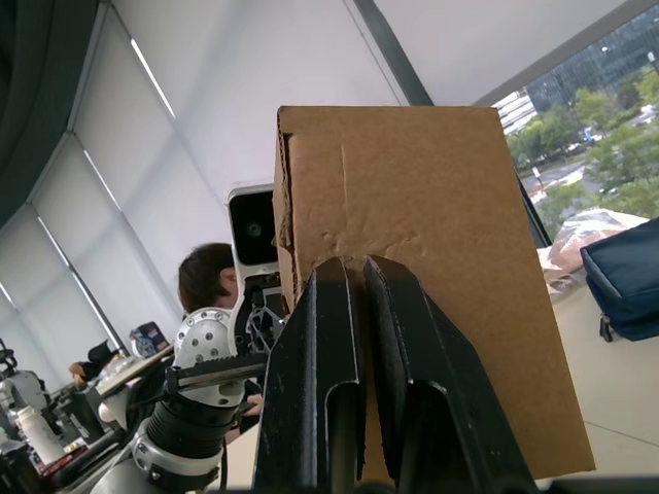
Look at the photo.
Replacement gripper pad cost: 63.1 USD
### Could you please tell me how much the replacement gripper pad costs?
The replacement gripper pad costs 63.1 USD.

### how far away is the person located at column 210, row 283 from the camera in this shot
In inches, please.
42.4 inches

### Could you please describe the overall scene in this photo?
The view is tilted and looks past a pair of black gripper fingers toward a brown surface that fills much of the middle. To the left are a white and black robot arm, a dark-haired person partly hidden behind it, and a cluttered desk further back. Pale blinds cover most of the windows, while an uncovered part on the right shows trees and a building outside.

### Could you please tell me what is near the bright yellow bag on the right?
The bag is dark blue, not yellow; a clear plastic bag is beside it.

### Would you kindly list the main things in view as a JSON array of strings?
["cardboard box", "black gripper fingers", "robot arm", "person", "window blinds", "window", "trees", "dark blue bag", "clear plastic bag", "desk"]

